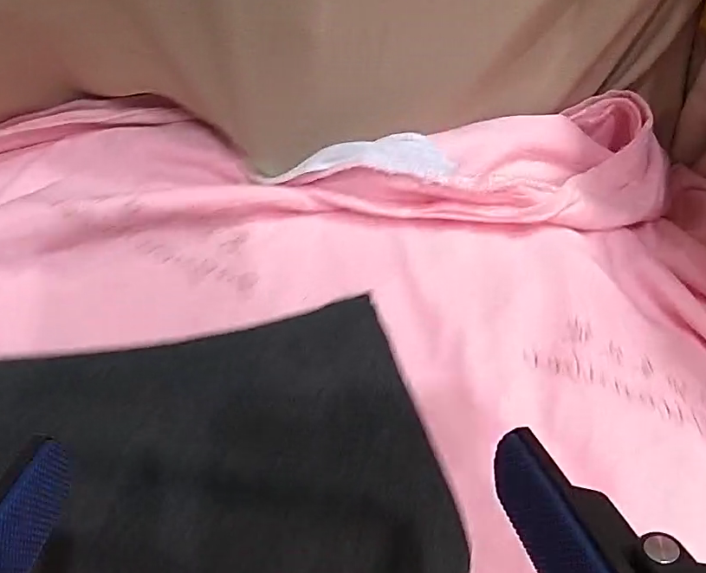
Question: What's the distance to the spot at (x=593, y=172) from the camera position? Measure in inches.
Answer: About 9.4 in from the camera.

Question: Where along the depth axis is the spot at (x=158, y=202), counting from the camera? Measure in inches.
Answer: 9.0 in, roughly.

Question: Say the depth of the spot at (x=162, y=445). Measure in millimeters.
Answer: Close to 163 mm.

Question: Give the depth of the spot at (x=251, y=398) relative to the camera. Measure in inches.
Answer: Looks like 7.0 in.

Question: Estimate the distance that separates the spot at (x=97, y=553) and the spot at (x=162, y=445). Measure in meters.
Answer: Around 0.043 m.

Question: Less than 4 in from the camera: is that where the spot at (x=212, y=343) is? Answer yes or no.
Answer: No

